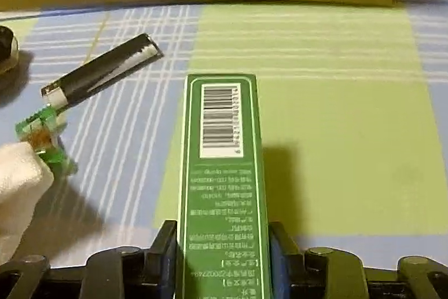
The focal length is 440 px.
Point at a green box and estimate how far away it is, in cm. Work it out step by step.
Pixel: (222, 185)
Edge pixels: (177, 210), (266, 213)
Apparent size = sqrt((266 - 177)^2 + (213 - 210)^2) = 89 px
Actual size: about 2.7 cm
Depth = focal length * actual size / apparent size = 440 * 2.7 / 89 = 13.3 cm
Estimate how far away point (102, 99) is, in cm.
26.4
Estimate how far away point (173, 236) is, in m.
0.123
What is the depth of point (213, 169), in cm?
13.9
